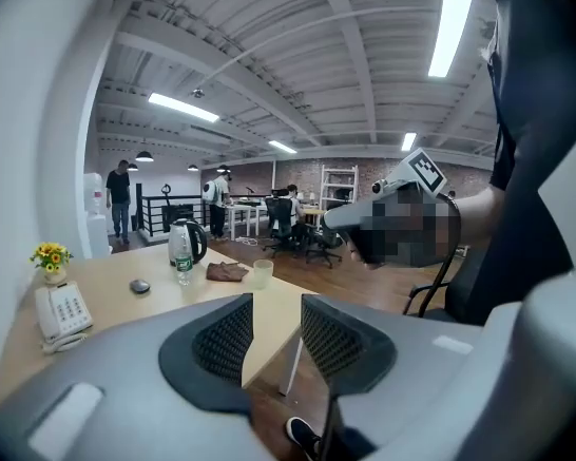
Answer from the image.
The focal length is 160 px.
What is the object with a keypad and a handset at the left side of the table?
It is a desk telephone.
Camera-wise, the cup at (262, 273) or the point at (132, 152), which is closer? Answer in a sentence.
The cup at (262, 273) is closest.
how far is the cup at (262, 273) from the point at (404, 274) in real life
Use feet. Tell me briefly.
Around 9 ft, point to point.
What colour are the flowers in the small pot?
Yellow
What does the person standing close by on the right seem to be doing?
Holding up a gripper-like device
